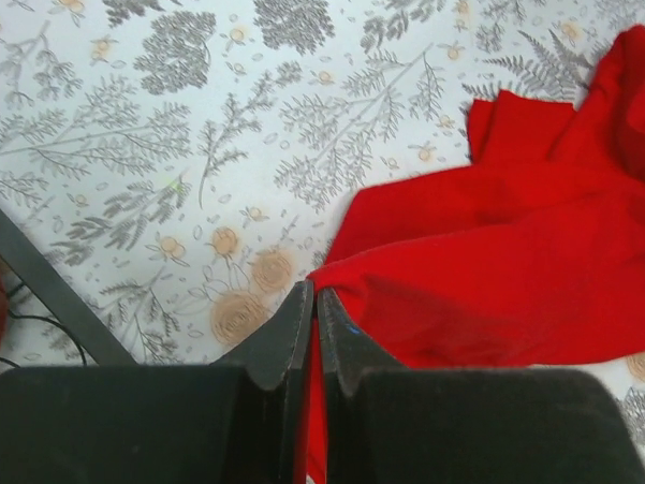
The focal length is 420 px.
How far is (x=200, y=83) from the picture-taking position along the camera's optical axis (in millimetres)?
306

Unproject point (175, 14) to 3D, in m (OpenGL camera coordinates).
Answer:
(-0.109, 0.168, -0.308)

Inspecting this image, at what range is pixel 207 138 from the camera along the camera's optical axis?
30.3cm

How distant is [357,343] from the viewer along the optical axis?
0.296ft

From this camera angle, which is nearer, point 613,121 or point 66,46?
point 66,46

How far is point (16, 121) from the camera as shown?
0.937 feet

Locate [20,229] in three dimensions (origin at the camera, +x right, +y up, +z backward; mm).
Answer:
(-205, 9, -281)

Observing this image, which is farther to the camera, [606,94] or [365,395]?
[606,94]

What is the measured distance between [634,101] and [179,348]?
386mm

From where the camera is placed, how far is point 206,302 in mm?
294

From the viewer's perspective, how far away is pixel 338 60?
0.32 metres

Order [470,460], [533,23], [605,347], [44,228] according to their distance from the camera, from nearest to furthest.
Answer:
[470,460]
[44,228]
[605,347]
[533,23]

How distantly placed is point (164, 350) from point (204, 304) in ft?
0.13

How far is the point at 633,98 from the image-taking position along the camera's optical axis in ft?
1.05

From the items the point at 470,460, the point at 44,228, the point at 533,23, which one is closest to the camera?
the point at 470,460

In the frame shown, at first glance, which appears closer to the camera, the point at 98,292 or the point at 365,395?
the point at 365,395

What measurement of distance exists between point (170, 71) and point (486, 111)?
24.2 cm

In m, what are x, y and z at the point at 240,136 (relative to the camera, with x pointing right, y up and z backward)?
(-0.060, 0.077, -0.307)

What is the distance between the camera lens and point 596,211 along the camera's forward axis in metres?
0.31

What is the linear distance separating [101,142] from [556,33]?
37.2 cm

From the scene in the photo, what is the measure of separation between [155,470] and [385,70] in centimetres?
33.9

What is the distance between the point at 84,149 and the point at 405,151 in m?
0.23

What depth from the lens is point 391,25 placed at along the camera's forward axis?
331mm
